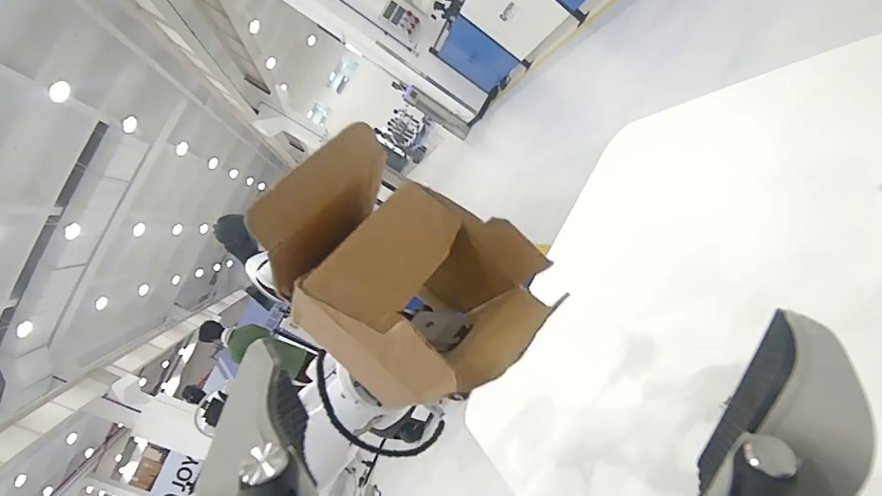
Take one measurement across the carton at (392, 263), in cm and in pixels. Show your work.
Actual size ≈ 13.5 cm
Opposite edges: (294, 170), (505, 370)
Size in the image = √((505 - 294)² + (370 - 170)²) = 291 px
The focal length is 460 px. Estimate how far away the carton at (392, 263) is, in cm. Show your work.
Depth = focal length × actual size / size in the image = 460 × 13.5 / 291 = 21.3 cm
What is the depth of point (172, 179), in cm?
586.5
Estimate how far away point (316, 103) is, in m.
6.341
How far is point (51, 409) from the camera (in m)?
5.065
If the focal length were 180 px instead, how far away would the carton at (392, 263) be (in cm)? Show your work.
Depth = focal length × actual size / size in the image = 180 × 13.5 / 291 = 8.4 cm
